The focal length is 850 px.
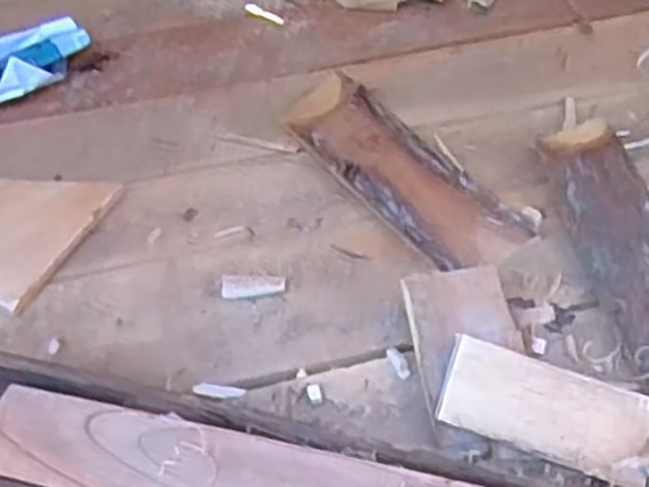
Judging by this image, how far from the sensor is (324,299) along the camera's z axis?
65.3 centimetres

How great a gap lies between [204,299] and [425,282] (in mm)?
168

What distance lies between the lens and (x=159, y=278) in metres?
0.665

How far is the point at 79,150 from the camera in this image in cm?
75.1

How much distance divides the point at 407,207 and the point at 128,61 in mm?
325

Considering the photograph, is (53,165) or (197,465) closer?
(197,465)

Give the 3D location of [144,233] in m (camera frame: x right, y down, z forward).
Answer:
(-0.148, -0.008, 0.700)

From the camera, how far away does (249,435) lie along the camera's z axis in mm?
519

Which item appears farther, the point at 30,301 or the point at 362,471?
the point at 30,301

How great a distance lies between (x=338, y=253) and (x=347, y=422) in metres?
0.148

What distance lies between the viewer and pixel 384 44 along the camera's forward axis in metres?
0.830

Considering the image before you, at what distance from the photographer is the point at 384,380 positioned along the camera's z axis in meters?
0.610

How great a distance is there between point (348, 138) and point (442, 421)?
0.272 meters

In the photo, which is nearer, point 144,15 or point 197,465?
point 197,465

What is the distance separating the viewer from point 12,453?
527 mm

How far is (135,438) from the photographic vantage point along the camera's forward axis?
52.4cm

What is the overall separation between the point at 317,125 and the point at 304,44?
12.6 centimetres

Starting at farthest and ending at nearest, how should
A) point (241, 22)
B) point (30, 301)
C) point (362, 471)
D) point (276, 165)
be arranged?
point (241, 22) > point (276, 165) > point (30, 301) > point (362, 471)

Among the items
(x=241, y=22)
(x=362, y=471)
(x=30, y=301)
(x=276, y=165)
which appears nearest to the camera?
(x=362, y=471)

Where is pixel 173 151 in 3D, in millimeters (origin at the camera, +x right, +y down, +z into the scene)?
(-133, -81, 749)

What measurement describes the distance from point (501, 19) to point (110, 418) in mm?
561

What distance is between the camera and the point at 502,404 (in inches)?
22.24

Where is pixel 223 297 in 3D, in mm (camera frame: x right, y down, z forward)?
(-77, 41, 650)
